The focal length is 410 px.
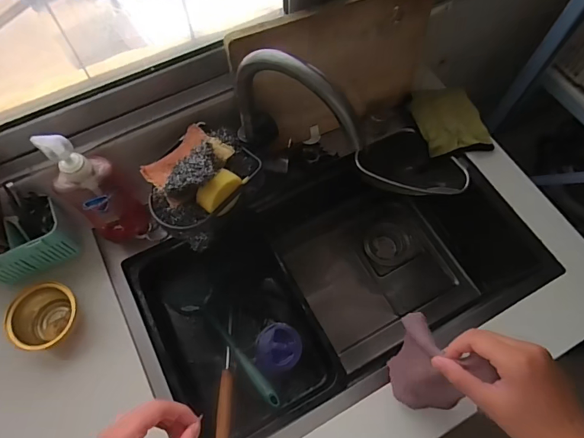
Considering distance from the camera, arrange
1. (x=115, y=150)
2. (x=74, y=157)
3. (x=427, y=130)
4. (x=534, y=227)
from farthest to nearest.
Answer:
(x=427, y=130), (x=534, y=227), (x=115, y=150), (x=74, y=157)

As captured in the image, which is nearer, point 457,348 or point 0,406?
point 457,348

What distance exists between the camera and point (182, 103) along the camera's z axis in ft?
2.049

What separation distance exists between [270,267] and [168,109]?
330 millimetres

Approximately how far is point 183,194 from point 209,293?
253mm

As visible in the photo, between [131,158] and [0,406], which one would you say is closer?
[131,158]

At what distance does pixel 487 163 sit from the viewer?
0.765 m

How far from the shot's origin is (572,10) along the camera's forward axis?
2.402ft

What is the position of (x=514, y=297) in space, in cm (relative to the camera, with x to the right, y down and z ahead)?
(36.8, 13.0, 67.4)

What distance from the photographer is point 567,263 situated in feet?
2.222

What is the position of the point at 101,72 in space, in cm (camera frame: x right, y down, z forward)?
(-31.2, -24.0, 66.8)

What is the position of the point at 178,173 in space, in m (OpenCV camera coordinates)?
(-0.157, -0.063, 0.564)

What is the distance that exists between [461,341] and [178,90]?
1.656 ft

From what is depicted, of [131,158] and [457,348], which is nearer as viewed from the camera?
[457,348]

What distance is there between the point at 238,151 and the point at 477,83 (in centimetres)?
62.6

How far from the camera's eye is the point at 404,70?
74.8 centimetres

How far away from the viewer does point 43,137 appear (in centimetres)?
51.3

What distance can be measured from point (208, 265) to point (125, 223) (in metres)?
0.166

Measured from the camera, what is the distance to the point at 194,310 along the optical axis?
0.745m

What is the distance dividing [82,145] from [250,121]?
242 millimetres

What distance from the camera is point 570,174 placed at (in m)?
0.913

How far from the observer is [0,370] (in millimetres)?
759

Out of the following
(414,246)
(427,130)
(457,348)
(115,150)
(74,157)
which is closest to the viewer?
(457,348)
